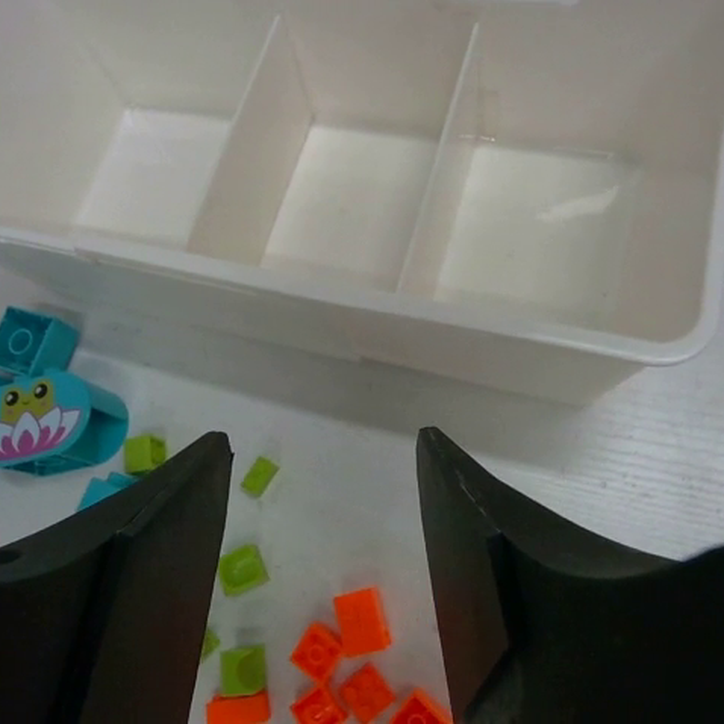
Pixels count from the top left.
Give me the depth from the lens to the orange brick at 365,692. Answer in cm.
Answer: Around 22.3 centimetres.
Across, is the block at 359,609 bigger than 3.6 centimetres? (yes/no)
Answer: No.
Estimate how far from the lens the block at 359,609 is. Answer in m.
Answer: Around 0.222 metres.
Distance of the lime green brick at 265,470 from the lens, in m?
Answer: Around 0.252 metres.
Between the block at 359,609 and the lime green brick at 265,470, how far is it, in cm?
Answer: Around 6.8 centimetres.
